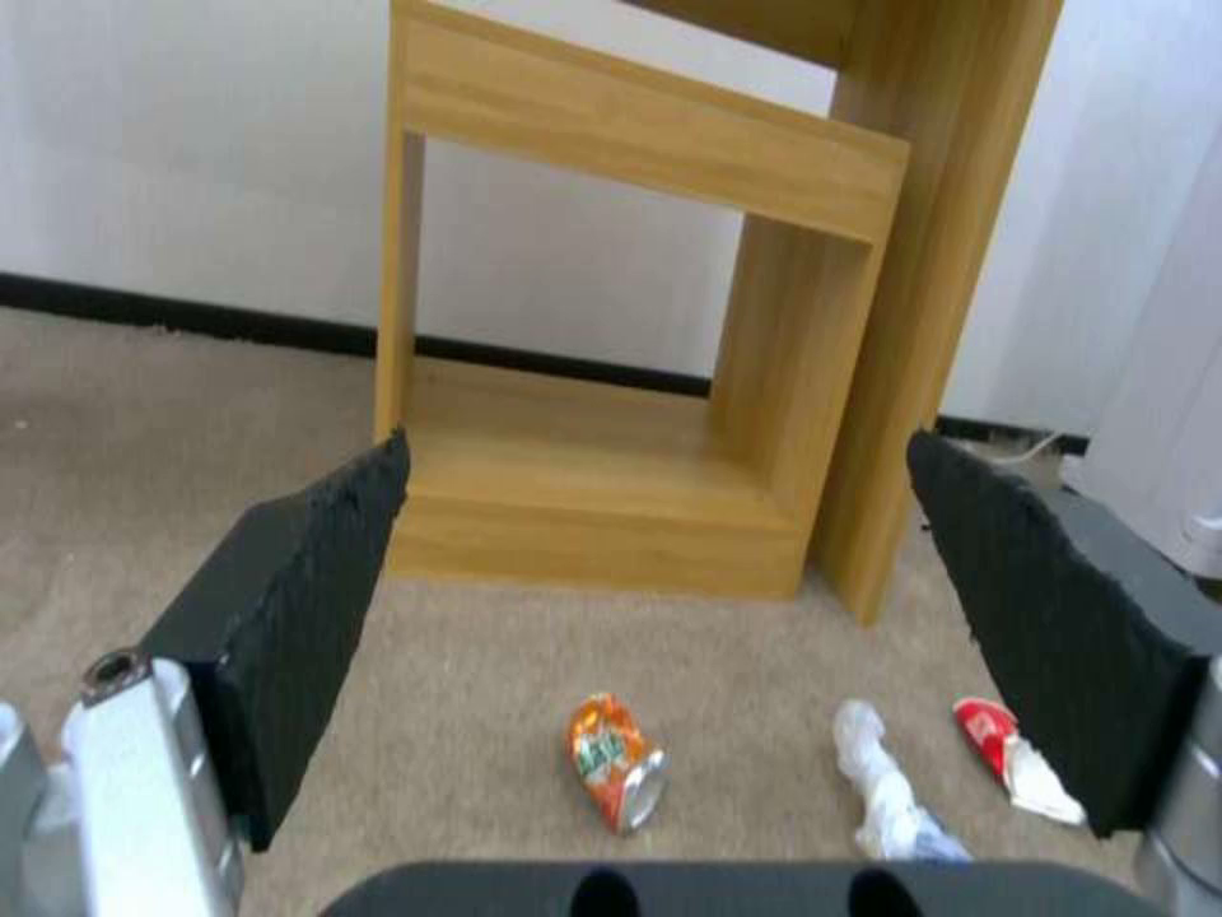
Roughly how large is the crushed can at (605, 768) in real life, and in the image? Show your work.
Actual size ≈ 7.7 cm
Edges: (583, 788), (644, 736)
Size in the image = √((644 − 583)² + (788 − 736)²) = 80 px
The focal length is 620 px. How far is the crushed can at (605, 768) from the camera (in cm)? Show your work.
Depth = focal length × actual size / size in the image = 620 × 7.7 / 80 = 59.7 cm
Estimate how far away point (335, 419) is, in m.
1.022
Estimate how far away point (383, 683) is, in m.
0.623
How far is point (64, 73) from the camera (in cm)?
100.6
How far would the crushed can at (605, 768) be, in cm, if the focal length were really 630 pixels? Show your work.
Depth = focal length × actual size / size in the image = 630 × 7.7 / 80 = 60.6 cm
